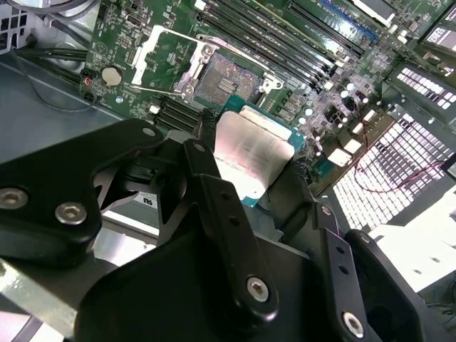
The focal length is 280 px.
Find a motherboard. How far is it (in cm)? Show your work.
Location: (311, 62)
Opposite edges: (80, 87), (380, 87)
Size in the image = 380 - 80 = 300 px
True size: about 32.8 cm
Distance = focal length * true size / size in the image = 280 * 32.8 / 300 = 30.6 cm
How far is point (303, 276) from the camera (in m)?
0.083
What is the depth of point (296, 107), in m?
0.319
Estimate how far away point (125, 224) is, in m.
0.219
